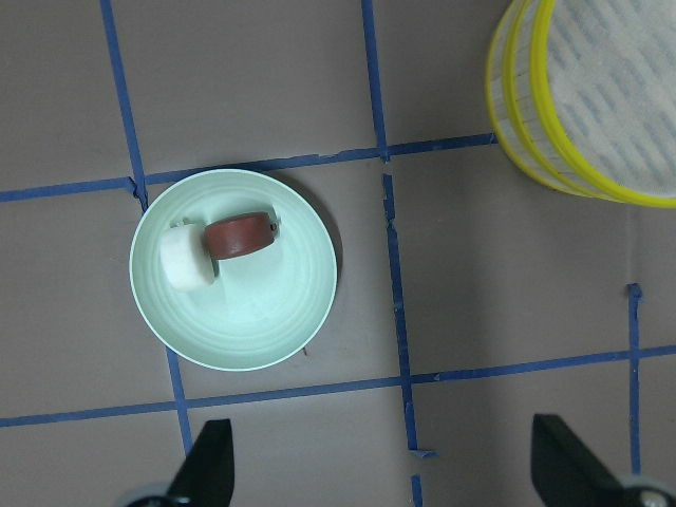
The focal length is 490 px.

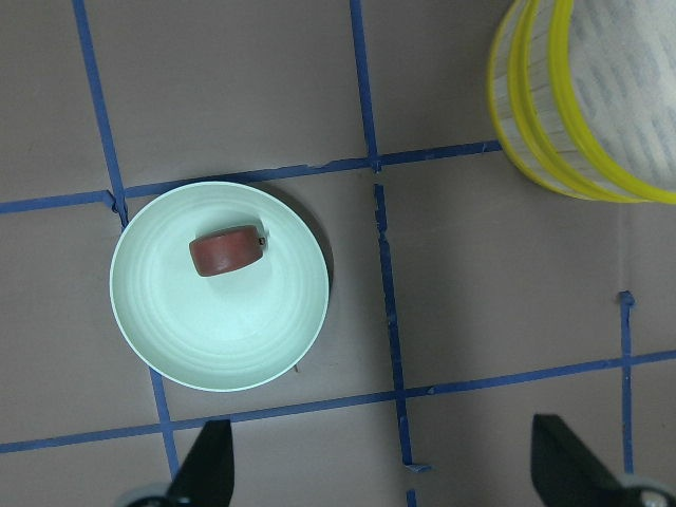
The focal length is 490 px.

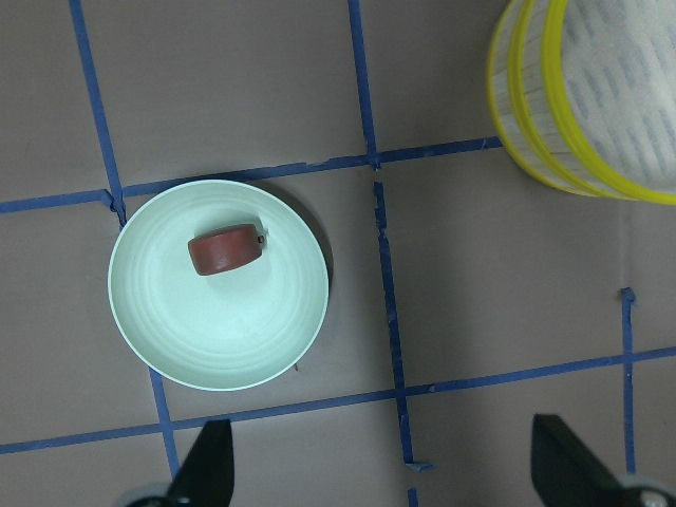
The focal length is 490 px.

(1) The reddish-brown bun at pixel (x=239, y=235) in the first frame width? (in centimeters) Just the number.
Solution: 3.5
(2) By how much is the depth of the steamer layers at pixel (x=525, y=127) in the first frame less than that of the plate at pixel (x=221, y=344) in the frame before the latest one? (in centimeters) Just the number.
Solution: 9.2
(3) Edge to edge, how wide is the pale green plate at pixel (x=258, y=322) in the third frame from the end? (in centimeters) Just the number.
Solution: 20.1
